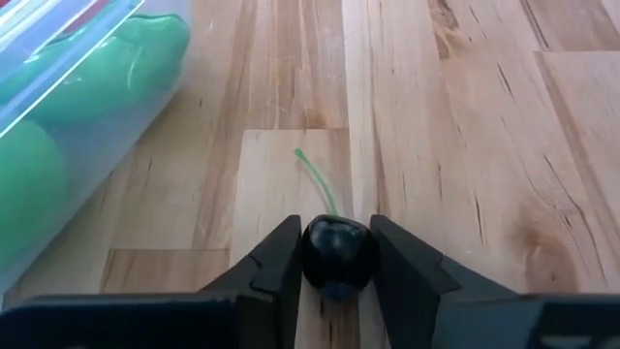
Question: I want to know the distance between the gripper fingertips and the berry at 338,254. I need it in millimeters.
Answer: 20

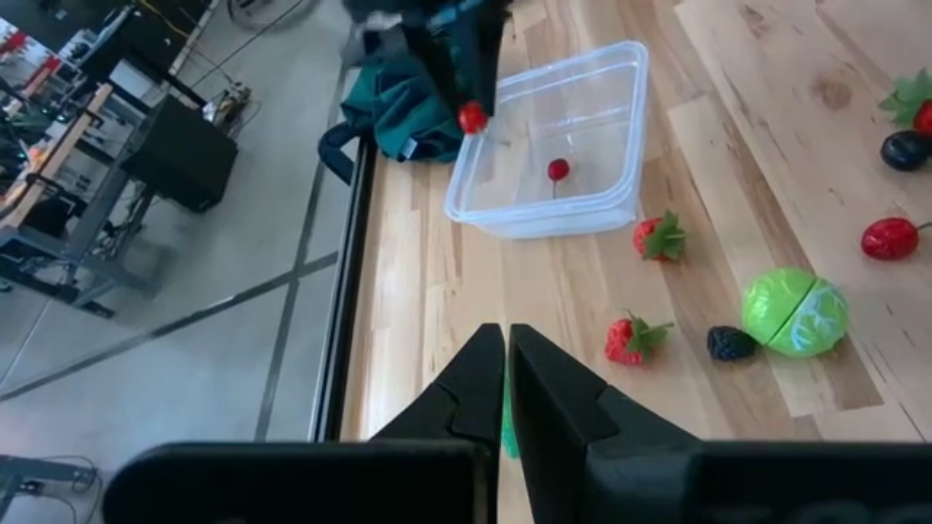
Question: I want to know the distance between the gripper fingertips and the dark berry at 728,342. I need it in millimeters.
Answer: 235

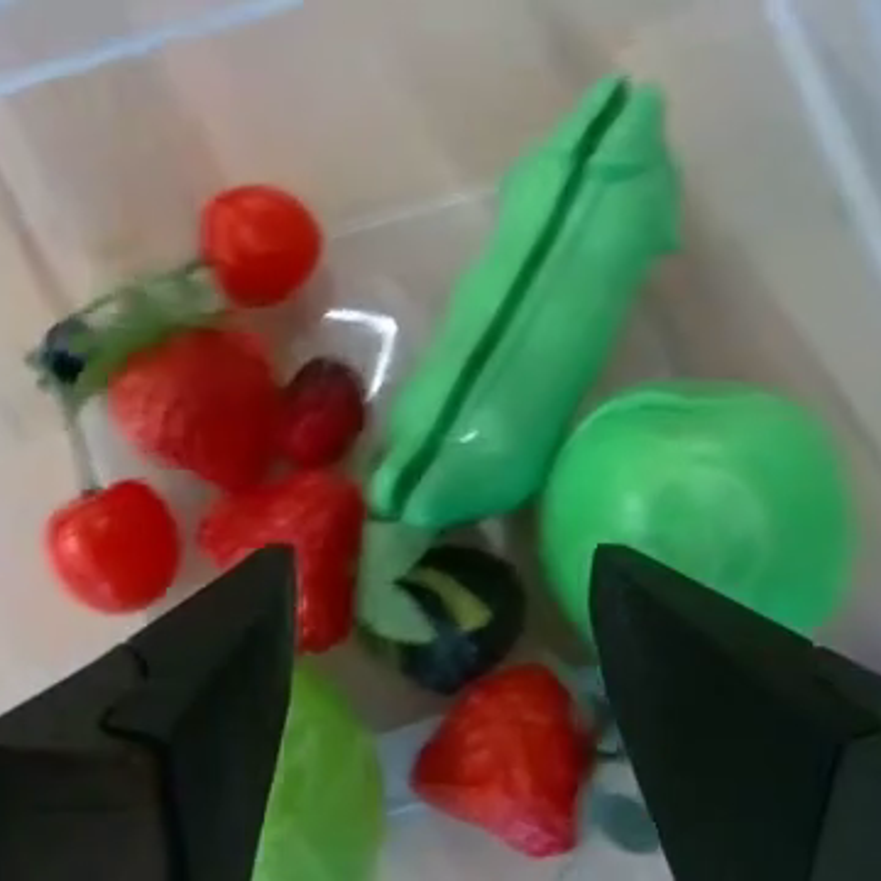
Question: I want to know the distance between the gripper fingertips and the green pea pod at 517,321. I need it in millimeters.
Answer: 51

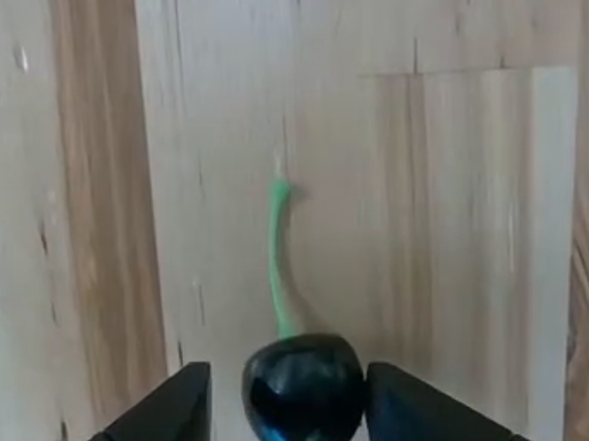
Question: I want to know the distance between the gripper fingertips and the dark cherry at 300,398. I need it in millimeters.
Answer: 6

